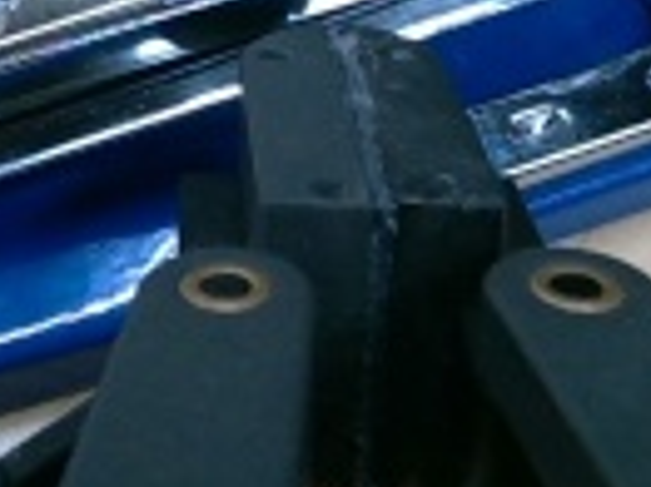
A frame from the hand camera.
Of the spot at (494, 260) and the spot at (539, 191), the more distant from the viewpoint is the spot at (539, 191).
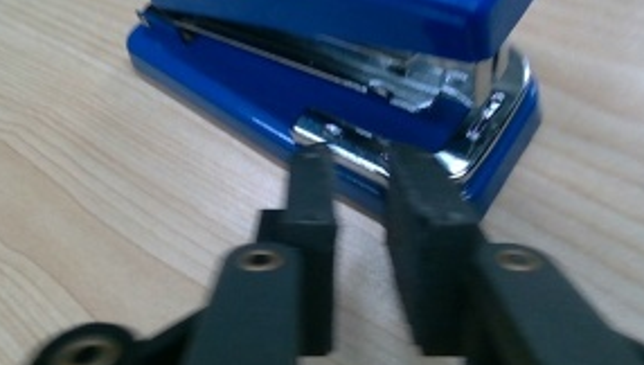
Of the spot at (255, 10) and the spot at (145, 91), the more distant from the viewpoint is the spot at (145, 91).
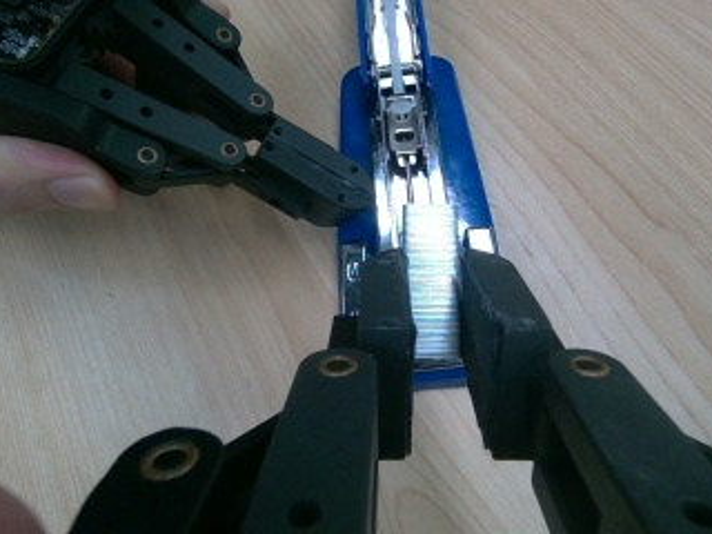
Of the spot at (232, 174) and the spot at (657, 501), the more distant from the viewpoint is the spot at (232, 174).
